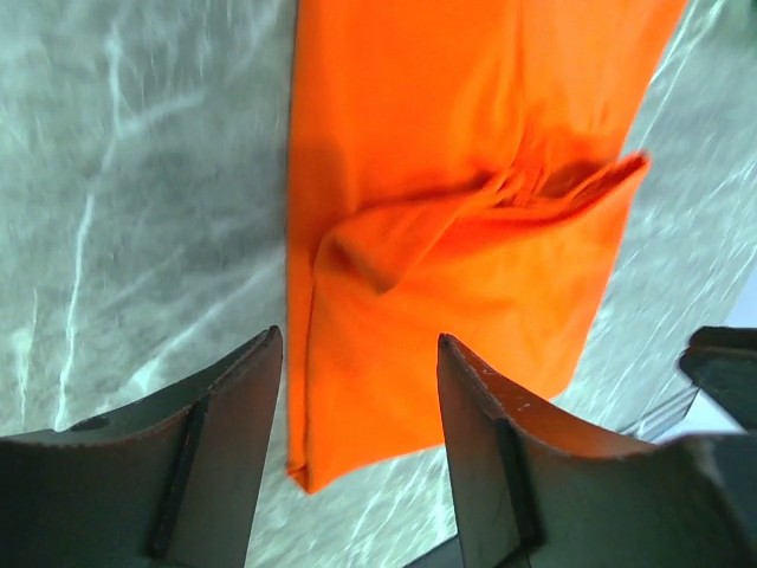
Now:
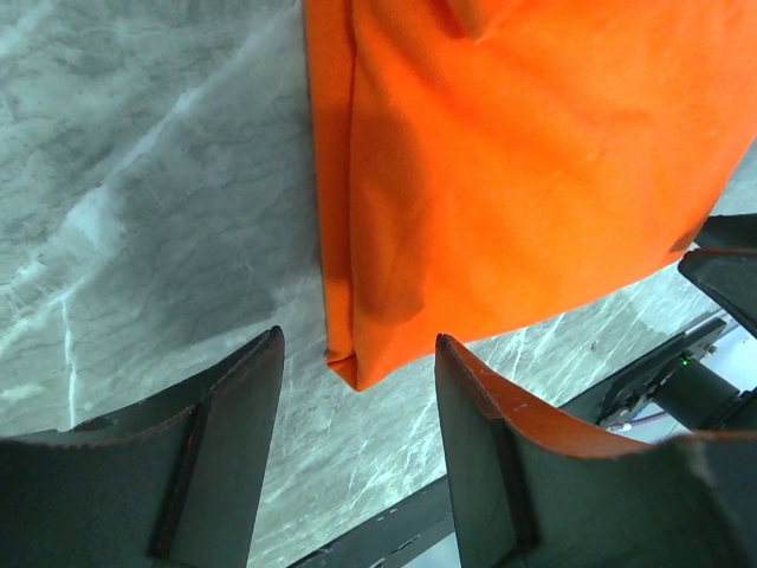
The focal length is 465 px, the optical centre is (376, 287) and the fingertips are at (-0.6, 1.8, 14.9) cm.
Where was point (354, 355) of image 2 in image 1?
[306, 467]
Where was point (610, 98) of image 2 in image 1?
[482, 297]
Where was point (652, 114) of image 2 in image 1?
[516, 302]
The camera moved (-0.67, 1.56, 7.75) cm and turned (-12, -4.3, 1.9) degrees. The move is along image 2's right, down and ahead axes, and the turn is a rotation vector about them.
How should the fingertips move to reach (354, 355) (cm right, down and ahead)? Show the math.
Match in image 1: (306, 467)
Lens distortion: small
Corrected for the turn = (306, 467) rotated by (12, 4.3, -1.9) degrees = (348, 363)
Parallax in y = 363 − 355 = 8 px, too small to triangulate
Depth ≈ 18.2 cm
Right of the camera = (x − centre x) × depth ÷ focal length = (354 − 376) × 18.2 ÷ 465 = -0.9 cm
Down from the camera = (y − centre y) × depth ÷ focal length = (355 − 287) × 18.2 ÷ 465 = 2.7 cm
From the fingertips = (right, down, depth) − fingertips = (-0.9, 2.7, 18.2) − (-0.6, 1.8, 14.9) = (-0.3, 0.9, 3.3) cm
Between the fingers? no
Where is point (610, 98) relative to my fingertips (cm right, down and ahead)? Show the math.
Match in image 1: (482, 297)
Lens distortion: small
Corrected for the turn = (482, 297) rotated by (12, 4.3, -1.9) degrees = (521, 193)
Parallax in y = 193 − 98 = 95 px
Pixels from centre = 193 − 287 = -94 px
Depth = (focal length × move down − pixels from centre × move ahead) ÷ parallax = (465 × 1.56 − (-94) × 7.75) ÷ 95 = (725.4 − (-728.5)) ÷ 95 = 1453.9 ÷ 95 = 15.3 cm
Right of the camera = (x − centre x) × depth ÷ focal length = (610 − 376) × 15.3 ÷ 465 = 7.7 cm
Down from the camera = (y − centre y) × depth ÷ focal length = (98 − 287) × 15.3 ÷ 465 = -6.2 cm
From the fingertips = (right, down, depth) − fingertips = (7.7, -6.2, 15.3) − (-0.6, 1.8, 14.9) = (8.3, -8.0, 0.4) cm
Between the fingers? no
